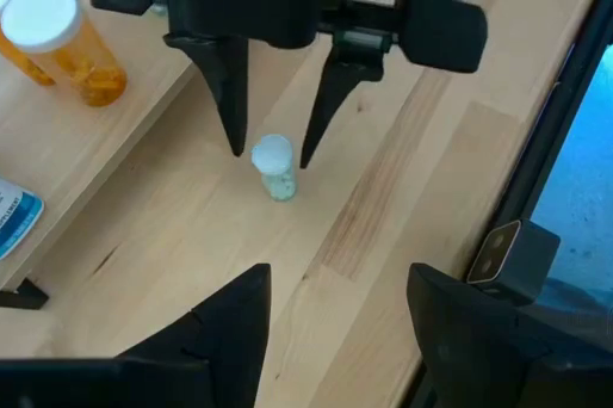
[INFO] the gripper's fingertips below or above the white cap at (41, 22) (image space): below
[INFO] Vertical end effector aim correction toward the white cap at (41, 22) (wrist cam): up
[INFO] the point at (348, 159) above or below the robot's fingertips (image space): above
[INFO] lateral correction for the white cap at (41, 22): left
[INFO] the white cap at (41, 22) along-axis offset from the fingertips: 14.9 cm
